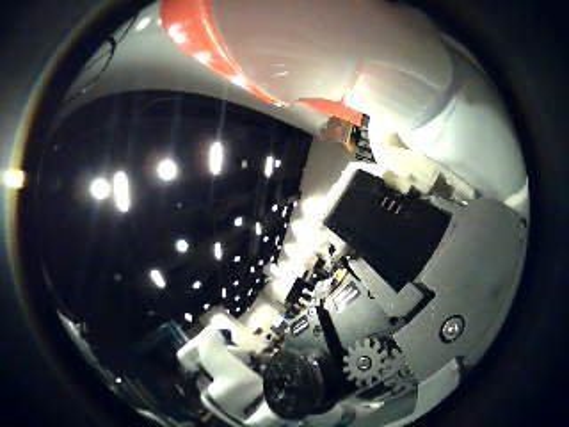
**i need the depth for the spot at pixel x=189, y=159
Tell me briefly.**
2.49 m from the camera.

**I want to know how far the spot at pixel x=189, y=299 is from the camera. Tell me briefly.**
Roughly 3.61 m from the viewpoint.

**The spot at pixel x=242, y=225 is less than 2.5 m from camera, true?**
No.

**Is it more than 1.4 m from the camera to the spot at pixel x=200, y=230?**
Yes.

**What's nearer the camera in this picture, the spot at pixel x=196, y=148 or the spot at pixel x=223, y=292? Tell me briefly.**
It looks like the spot at pixel x=196, y=148 is nearer.

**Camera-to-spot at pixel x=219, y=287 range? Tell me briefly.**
I'd say 4.68 m.

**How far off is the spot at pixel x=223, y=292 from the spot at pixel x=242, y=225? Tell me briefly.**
I get 3.06 m.

